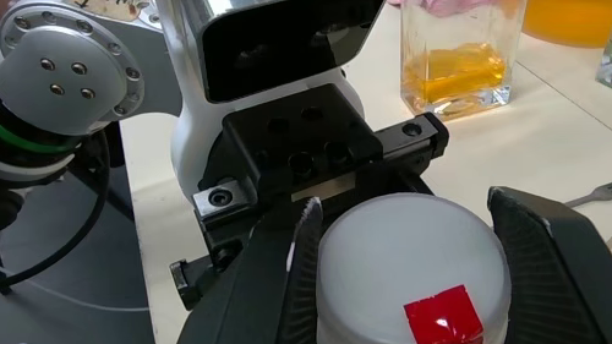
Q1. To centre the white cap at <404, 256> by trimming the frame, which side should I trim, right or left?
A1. left

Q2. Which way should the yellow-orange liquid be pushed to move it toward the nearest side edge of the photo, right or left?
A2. right

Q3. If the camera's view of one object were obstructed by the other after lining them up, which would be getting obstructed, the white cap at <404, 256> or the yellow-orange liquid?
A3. the yellow-orange liquid

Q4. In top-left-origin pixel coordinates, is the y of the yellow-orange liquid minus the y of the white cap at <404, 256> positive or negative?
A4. negative

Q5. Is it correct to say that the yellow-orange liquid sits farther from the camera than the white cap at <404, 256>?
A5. yes

